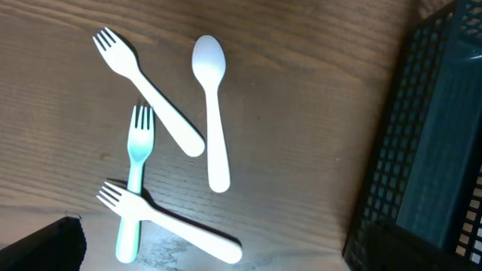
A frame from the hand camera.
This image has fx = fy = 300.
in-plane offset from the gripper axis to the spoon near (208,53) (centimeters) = left 1.1; up 0.6
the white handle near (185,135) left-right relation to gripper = left
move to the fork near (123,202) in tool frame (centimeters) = left 9.7; down 12.8; forward 16.7
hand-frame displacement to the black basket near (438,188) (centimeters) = right 23.4; down 12.6; forward 18.8
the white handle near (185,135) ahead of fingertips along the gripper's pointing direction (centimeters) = 20.1
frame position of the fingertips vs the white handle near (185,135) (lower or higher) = lower
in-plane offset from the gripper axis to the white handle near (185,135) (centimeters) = left 3.5; down 6.9
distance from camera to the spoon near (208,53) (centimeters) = 30.5
